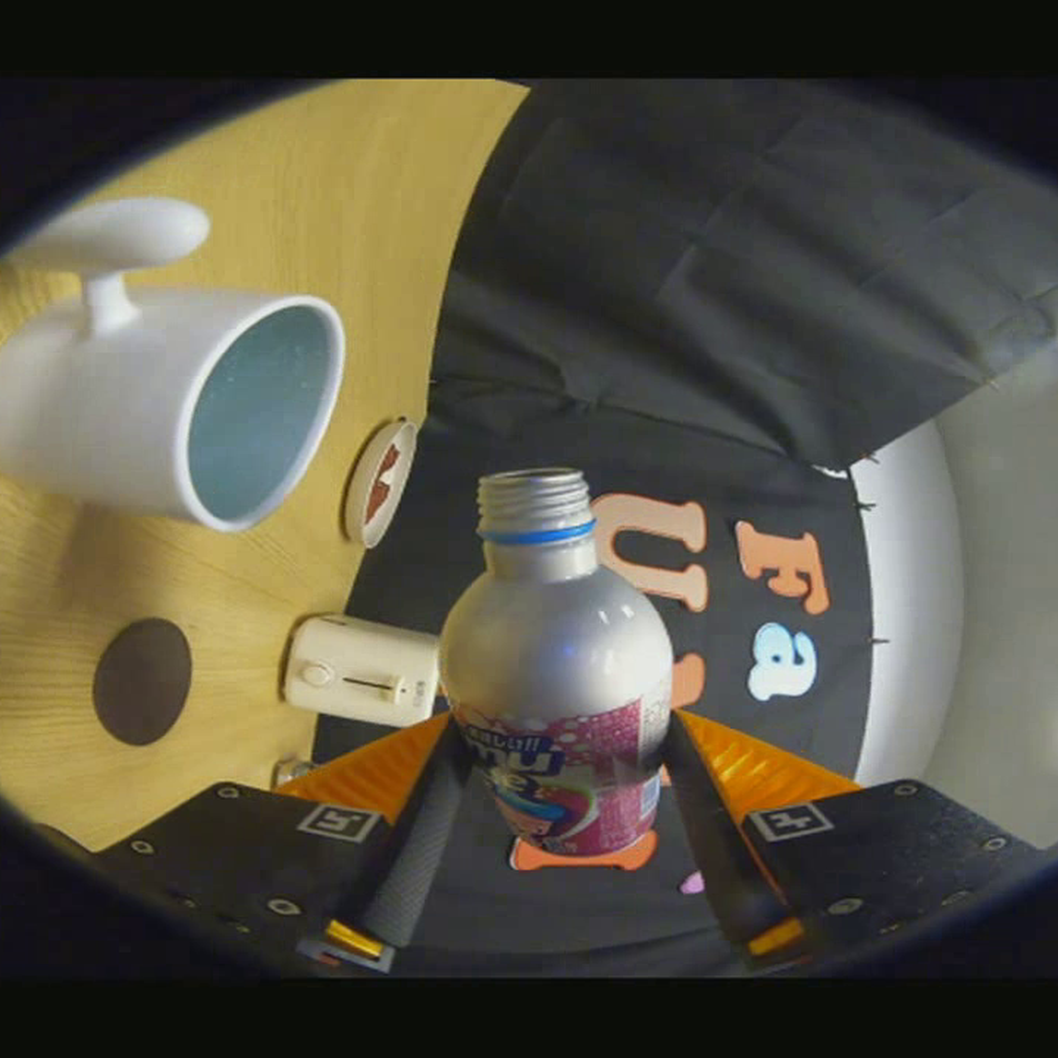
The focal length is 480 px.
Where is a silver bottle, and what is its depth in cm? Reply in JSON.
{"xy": [551, 644], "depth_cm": 10.5}
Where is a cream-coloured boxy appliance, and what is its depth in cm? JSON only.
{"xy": [362, 666], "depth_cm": 45.3}
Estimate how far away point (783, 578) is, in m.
1.00
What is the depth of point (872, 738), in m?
1.34
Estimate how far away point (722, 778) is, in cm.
9.9
